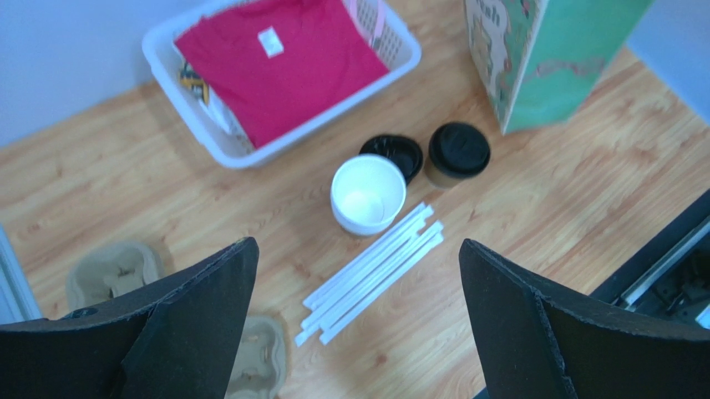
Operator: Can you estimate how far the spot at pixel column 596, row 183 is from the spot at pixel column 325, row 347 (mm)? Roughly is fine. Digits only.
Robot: 531
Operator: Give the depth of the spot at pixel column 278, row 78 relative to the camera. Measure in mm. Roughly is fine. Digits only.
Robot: 526
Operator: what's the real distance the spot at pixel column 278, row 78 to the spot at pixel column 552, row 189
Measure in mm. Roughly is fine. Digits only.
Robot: 482
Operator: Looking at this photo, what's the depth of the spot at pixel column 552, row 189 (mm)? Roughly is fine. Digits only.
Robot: 611
